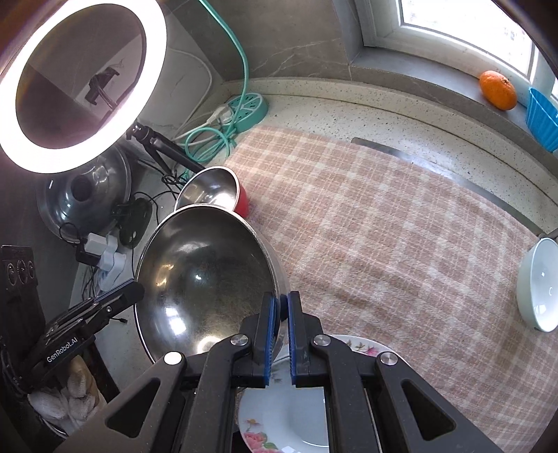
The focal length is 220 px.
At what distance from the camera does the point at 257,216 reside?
0.300 metres

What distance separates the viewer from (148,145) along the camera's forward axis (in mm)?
300

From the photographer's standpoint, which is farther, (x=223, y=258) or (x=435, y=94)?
(x=435, y=94)

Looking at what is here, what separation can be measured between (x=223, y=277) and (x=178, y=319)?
0.060 m

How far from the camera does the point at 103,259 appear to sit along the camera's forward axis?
395 mm

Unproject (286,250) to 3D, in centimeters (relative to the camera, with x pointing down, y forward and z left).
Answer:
(1.0, 27.0, -0.8)

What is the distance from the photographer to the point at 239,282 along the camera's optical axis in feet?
0.523

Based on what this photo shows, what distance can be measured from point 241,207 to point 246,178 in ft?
0.291

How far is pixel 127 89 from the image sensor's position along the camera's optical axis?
0.189 meters

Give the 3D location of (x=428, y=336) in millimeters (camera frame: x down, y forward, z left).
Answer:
(104, 180, -164)

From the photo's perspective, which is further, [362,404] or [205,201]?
[205,201]

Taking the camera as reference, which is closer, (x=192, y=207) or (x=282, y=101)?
(x=192, y=207)

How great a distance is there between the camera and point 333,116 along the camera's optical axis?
1.161 ft

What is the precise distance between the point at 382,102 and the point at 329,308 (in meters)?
0.370

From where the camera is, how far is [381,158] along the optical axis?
0.263 metres

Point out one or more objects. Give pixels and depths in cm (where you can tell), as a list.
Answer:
- ring light [83,83]
- pale bowl [538,285]
- floral plate [289,418]: 19.0 cm
- teal power strip [243,108]
- steel lid [87,194]

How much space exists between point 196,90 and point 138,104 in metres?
0.267

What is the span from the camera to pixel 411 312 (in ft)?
0.644
